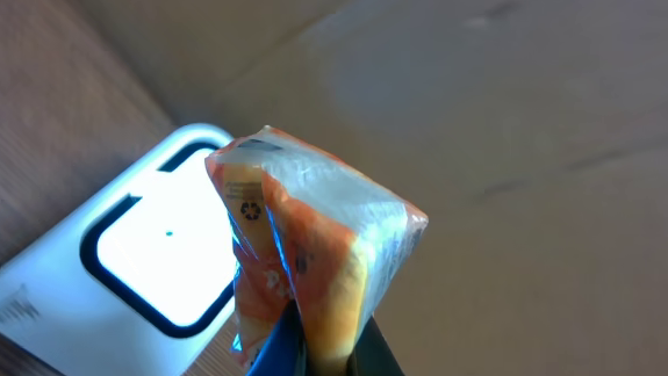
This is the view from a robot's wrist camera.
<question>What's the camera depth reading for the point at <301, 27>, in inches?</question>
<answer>~8.7 inches</answer>
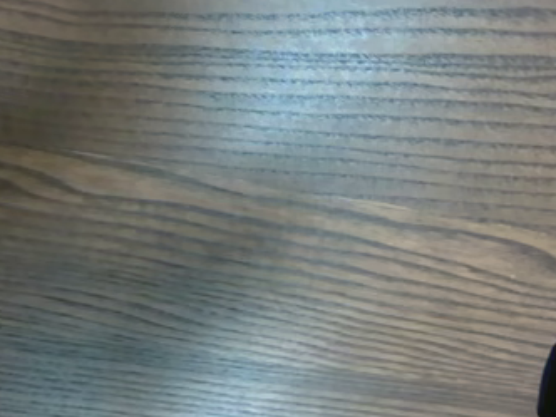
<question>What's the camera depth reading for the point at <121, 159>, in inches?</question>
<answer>~7.9 inches</answer>
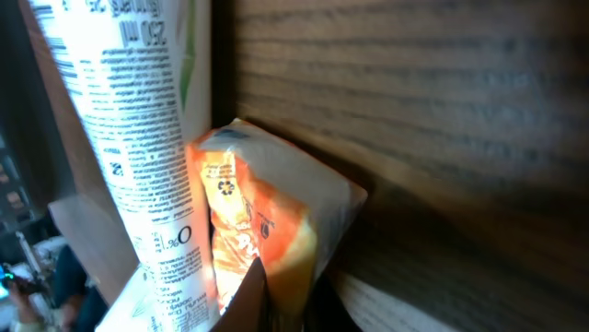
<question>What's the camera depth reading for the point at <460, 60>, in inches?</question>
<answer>~2.4 inches</answer>
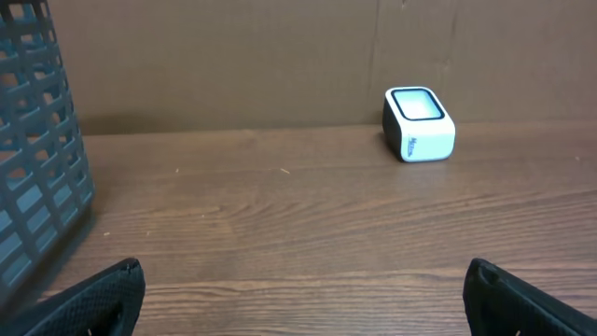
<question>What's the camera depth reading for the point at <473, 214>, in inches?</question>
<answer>~14.6 inches</answer>
